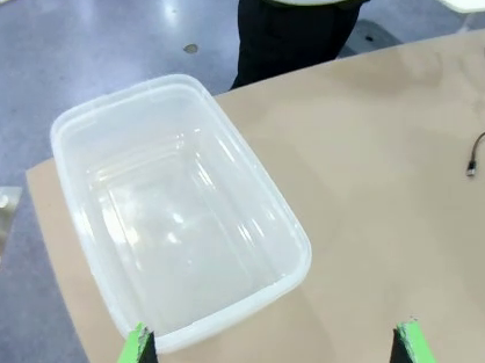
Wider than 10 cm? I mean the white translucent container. yes
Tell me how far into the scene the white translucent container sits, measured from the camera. 53.3 cm
